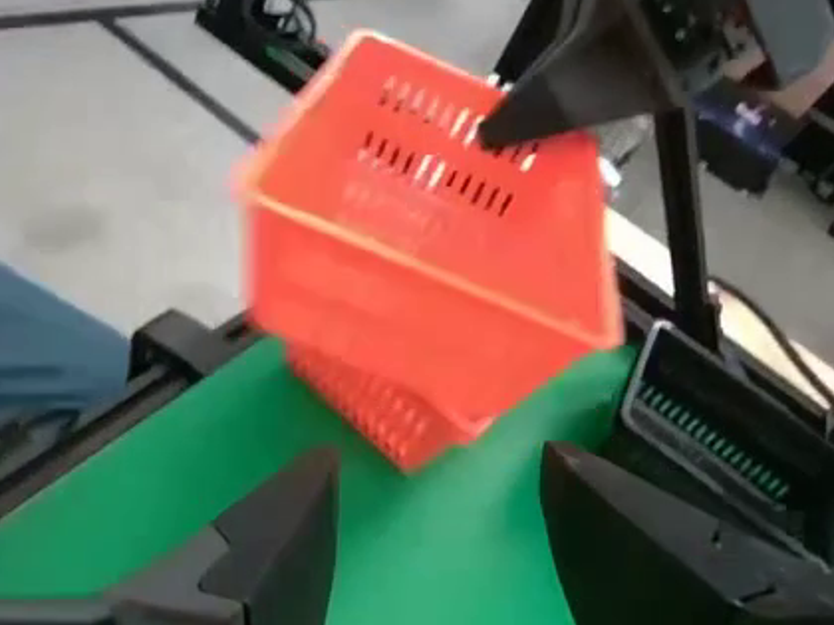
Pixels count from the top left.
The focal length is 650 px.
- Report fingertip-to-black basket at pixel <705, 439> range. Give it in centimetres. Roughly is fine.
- About 36 centimeters.
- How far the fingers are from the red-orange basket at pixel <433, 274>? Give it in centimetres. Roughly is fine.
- About 10 centimeters.
